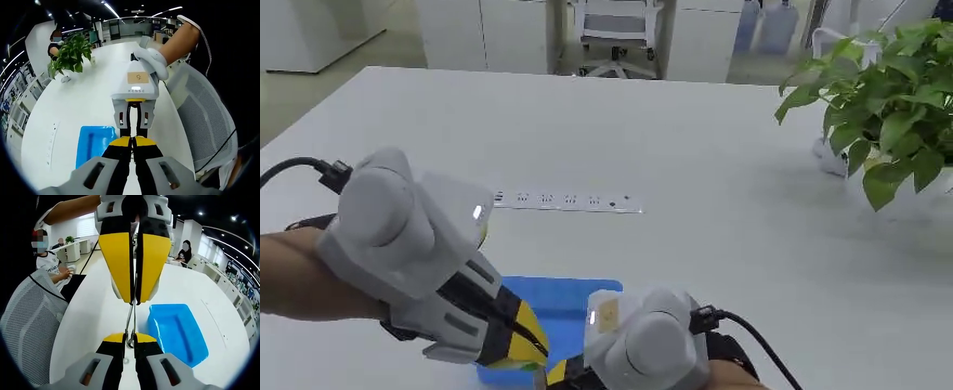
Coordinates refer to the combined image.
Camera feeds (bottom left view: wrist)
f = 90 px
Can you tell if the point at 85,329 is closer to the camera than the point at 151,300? Yep
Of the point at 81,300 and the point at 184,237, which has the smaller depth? The point at 81,300
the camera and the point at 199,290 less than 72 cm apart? Yep
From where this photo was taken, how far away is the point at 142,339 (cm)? 8.4 cm
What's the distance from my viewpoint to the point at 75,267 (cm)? 82.5 cm
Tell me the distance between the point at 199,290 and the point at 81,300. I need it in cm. 59.3 cm
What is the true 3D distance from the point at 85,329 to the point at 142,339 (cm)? 16.2 cm
